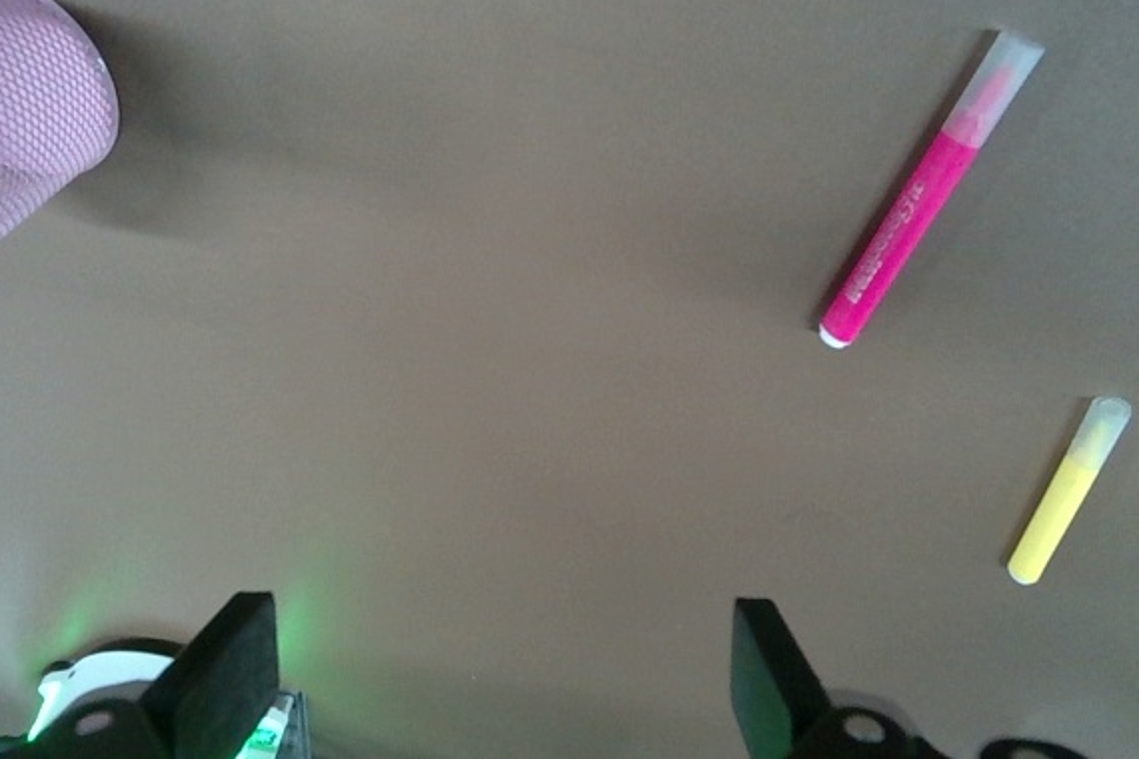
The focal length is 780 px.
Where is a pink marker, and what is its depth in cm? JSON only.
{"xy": [1012, 58], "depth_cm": 25.5}
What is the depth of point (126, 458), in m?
0.433
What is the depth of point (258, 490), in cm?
44.2
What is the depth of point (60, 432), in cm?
42.2
